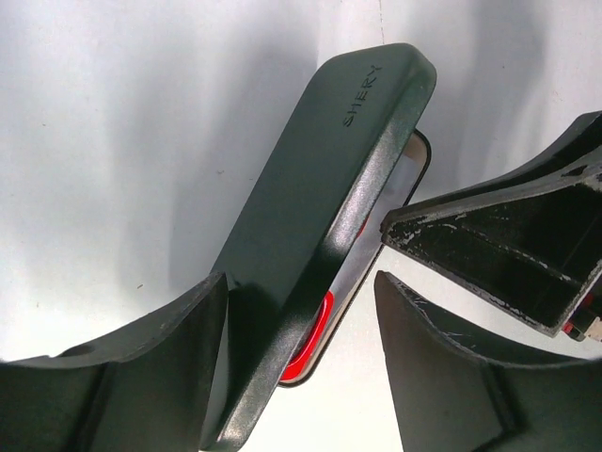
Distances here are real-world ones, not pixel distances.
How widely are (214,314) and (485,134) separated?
0.195m

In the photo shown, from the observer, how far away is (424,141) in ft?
0.699

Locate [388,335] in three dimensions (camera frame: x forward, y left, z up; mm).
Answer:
(127, -29, -37)

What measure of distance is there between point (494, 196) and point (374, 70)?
0.240 feet

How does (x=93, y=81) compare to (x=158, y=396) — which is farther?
(x=93, y=81)

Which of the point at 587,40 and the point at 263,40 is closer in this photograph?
the point at 263,40

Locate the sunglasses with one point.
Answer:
(315, 334)

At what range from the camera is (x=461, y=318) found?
9.6 cm

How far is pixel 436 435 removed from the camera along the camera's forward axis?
0.268 ft

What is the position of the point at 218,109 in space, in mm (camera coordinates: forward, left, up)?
(174, 41, 57)

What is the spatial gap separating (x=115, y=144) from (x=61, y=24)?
0.049m

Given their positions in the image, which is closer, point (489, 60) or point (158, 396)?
point (158, 396)

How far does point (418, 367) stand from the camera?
0.094 metres

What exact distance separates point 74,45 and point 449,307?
0.253 meters

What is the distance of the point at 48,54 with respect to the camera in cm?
14.9

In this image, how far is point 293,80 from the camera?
0.595ft

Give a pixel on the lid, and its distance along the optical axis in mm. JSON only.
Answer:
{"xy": [329, 179], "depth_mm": 125}

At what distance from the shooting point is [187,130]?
0.564ft

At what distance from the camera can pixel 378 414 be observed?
0.826ft
